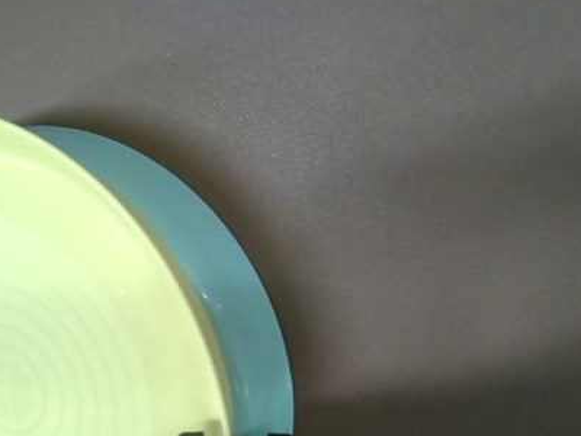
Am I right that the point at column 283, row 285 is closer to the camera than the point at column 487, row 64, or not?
no
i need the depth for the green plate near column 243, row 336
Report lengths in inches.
about 6.4 in
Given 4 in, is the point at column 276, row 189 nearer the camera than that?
no
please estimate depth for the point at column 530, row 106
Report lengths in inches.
about 5.8 in
